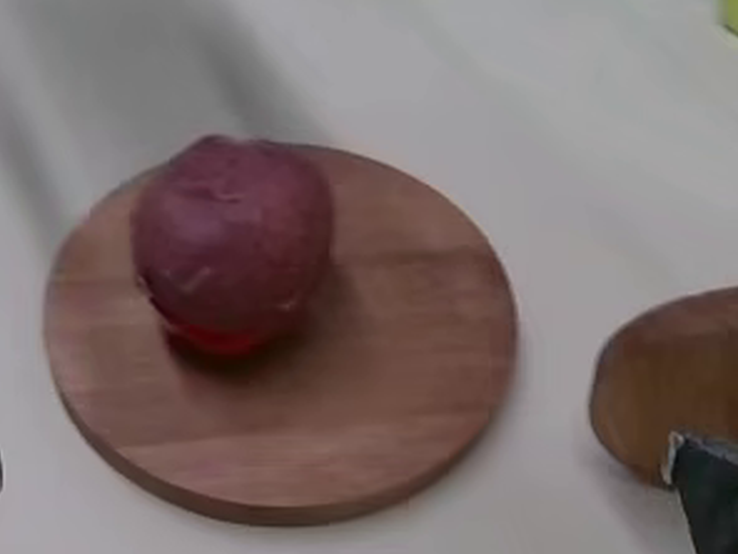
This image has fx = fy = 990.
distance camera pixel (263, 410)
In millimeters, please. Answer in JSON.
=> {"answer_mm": 274}
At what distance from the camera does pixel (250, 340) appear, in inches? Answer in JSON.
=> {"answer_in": 10.4}
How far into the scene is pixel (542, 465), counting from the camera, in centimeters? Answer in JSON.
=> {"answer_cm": 28.4}
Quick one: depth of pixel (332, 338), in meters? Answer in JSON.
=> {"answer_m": 0.294}
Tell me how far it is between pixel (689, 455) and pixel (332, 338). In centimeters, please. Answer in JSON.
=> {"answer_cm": 19.3}
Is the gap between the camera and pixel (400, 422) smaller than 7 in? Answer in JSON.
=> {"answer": false}
